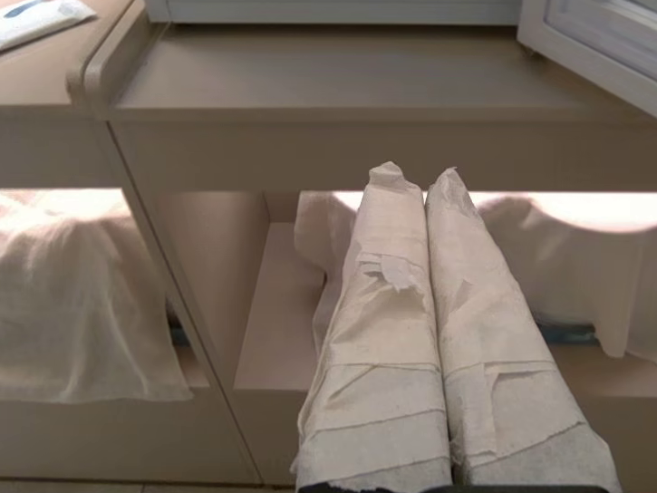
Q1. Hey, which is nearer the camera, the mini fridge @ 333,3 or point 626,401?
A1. mini fridge @ 333,3

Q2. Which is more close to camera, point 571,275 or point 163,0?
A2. point 163,0

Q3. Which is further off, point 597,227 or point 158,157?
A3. point 597,227

